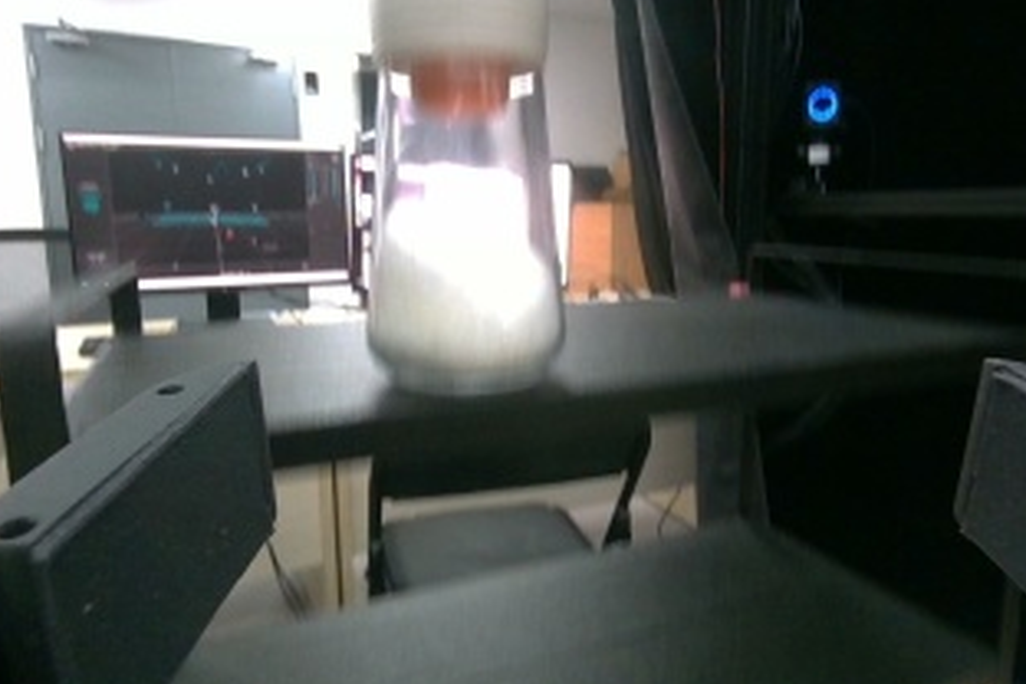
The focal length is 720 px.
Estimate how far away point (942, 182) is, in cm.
131.1
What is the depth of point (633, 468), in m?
1.17
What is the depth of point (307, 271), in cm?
177.7
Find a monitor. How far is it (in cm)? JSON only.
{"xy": [221, 212], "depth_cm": 166.6}
